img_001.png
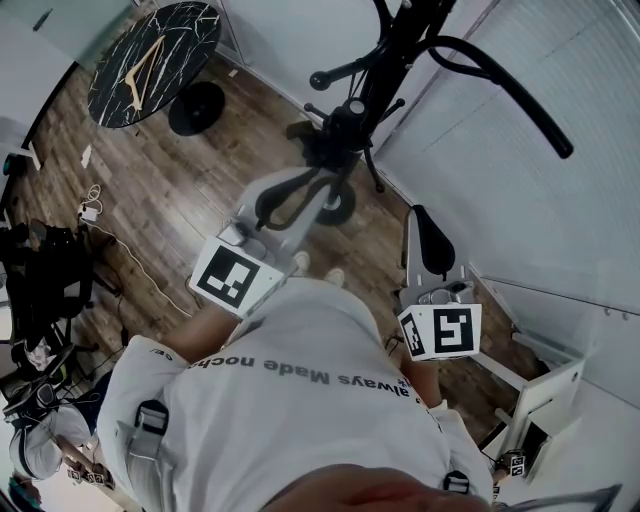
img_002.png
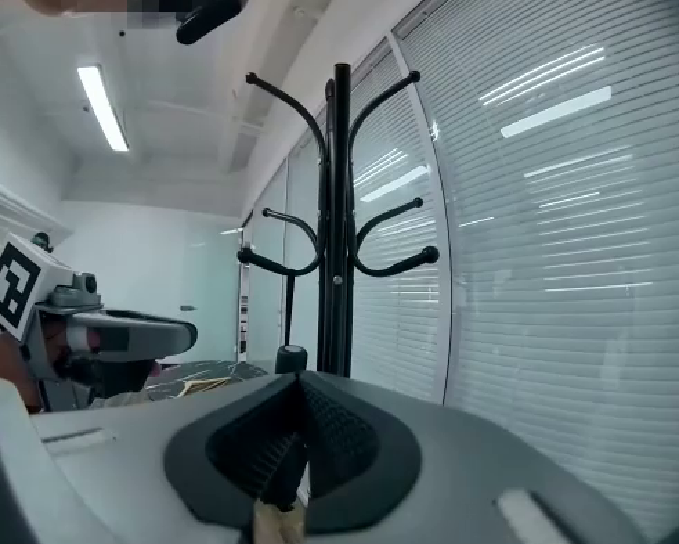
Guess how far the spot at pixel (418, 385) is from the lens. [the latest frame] 0.58 meters
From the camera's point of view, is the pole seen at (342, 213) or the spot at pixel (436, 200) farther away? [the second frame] the spot at pixel (436, 200)
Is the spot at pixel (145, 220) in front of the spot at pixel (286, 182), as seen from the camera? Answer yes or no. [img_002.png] no
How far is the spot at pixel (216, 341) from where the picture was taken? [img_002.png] 2.82 meters
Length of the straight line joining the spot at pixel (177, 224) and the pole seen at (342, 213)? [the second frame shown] 3.51 meters
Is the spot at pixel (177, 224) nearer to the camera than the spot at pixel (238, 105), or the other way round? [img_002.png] the spot at pixel (238, 105)
